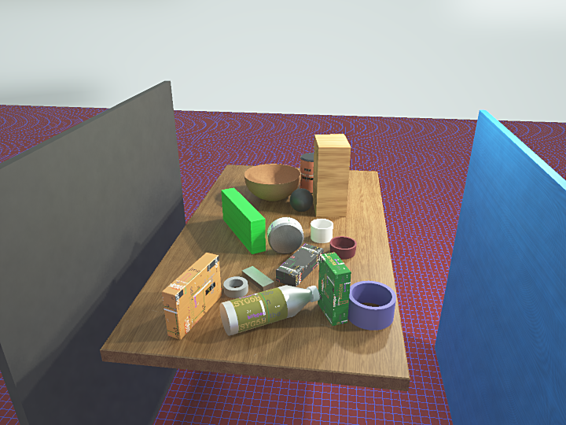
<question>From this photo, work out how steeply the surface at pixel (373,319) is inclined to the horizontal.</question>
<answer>90 degrees</answer>
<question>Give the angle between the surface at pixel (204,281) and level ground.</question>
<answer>90 degrees</answer>
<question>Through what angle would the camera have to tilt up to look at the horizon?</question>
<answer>26 degrees</answer>
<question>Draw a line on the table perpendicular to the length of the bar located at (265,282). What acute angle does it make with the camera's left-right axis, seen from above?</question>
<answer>39 degrees</answer>
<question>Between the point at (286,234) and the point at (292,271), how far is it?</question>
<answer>118 mm</answer>
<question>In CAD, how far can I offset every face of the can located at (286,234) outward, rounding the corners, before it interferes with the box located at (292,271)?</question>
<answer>7 mm</answer>
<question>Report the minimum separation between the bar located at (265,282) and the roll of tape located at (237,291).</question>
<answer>18 mm</answer>
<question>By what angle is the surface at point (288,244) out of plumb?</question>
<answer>0 degrees</answer>
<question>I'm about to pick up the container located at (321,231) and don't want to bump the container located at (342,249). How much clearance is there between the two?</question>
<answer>26 mm</answer>
